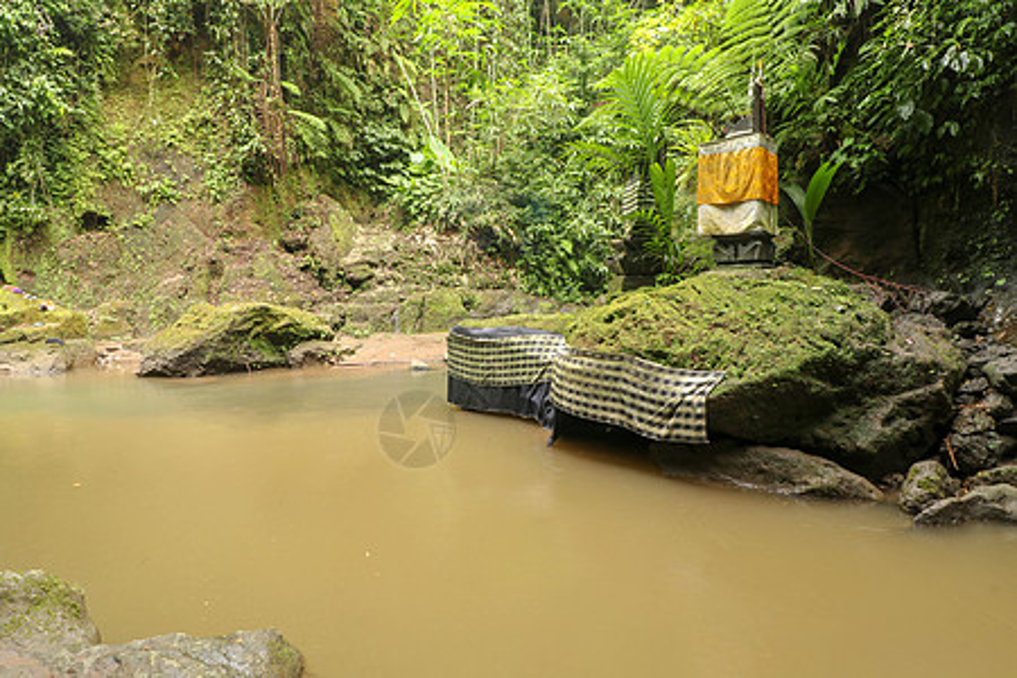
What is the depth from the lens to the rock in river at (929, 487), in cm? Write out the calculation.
Opposite edges: (901, 508), (959, 480)
Actual size across the view ≈ 28.6 cm
Size in the image = √((959 − 901)² + (508 − 480)²) = 64 px
Focal length ≈ 530 px
Distance from the camera = focal length × actual size ÷ size in the image = 530 × 28.6 ÷ 64 = 236.8 cm
